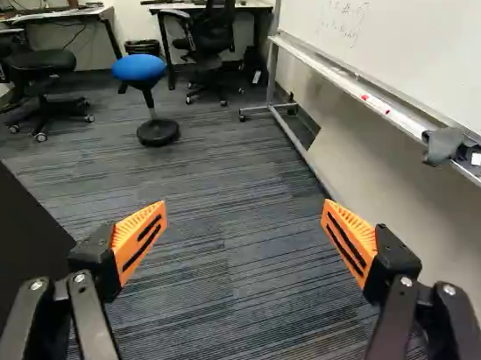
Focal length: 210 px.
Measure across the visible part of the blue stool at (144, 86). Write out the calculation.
Actual size ≈ 62.6 cm
Endpoints: (134, 54), (163, 144)
Size in pixels = sqrt((163 - 134)^2 + (144 - 54)^2) = 95 px
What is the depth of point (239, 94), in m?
2.364
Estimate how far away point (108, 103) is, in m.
2.150
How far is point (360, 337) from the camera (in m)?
0.757
